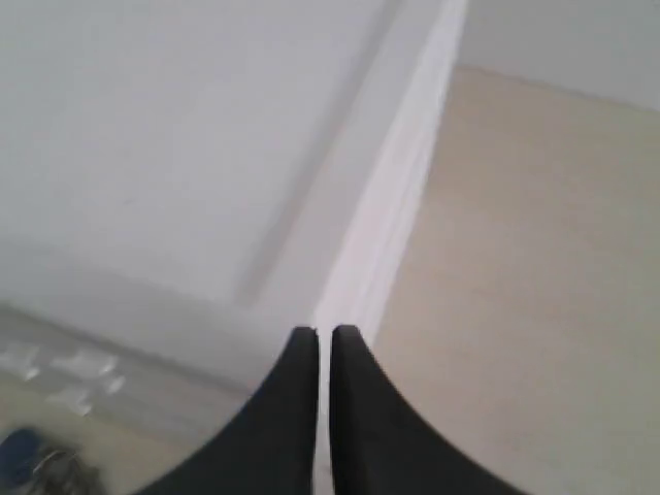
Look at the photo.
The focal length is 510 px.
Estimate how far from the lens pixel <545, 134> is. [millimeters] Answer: 487 mm
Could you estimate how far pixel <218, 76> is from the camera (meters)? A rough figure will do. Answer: 0.21 m
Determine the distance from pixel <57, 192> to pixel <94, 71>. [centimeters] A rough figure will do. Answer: 7 cm
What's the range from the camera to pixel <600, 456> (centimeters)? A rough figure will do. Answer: 33 cm
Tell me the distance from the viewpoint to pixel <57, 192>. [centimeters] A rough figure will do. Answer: 19 cm
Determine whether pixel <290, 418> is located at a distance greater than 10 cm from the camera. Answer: no
